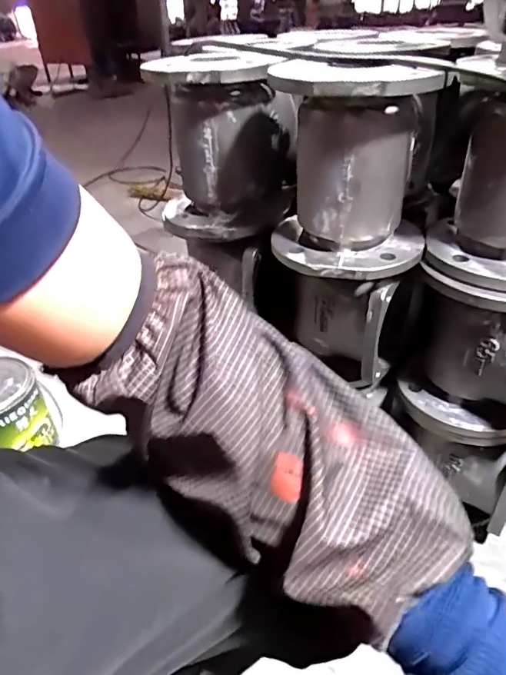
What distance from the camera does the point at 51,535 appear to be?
292 mm

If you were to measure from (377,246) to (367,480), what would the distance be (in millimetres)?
361

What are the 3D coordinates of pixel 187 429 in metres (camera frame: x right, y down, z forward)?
(-0.033, 0.046, 0.245)

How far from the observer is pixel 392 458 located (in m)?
0.255

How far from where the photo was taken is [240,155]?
0.660m

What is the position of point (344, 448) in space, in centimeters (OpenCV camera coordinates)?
(4.9, 6.0, 26.4)

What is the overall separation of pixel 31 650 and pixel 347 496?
18.8 centimetres

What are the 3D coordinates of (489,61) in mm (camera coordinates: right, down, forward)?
(223, -260, 461)

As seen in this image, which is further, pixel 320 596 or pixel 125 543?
pixel 125 543

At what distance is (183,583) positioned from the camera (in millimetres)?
277

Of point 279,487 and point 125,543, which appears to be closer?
point 279,487

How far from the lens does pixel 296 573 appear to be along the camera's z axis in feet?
0.782

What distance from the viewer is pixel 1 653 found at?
26.4 centimetres

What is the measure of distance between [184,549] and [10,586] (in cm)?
10.1

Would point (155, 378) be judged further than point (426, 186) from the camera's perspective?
No

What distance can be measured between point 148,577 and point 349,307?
1.349 feet

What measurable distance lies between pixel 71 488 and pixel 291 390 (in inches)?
6.66

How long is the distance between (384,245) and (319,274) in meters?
0.087

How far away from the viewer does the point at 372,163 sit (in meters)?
0.487

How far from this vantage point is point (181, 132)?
23.74 inches

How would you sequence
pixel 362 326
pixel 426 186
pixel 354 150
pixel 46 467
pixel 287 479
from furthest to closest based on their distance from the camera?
1. pixel 426 186
2. pixel 362 326
3. pixel 354 150
4. pixel 46 467
5. pixel 287 479

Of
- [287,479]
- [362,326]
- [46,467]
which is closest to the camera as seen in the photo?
[287,479]

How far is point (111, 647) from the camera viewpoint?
263 millimetres
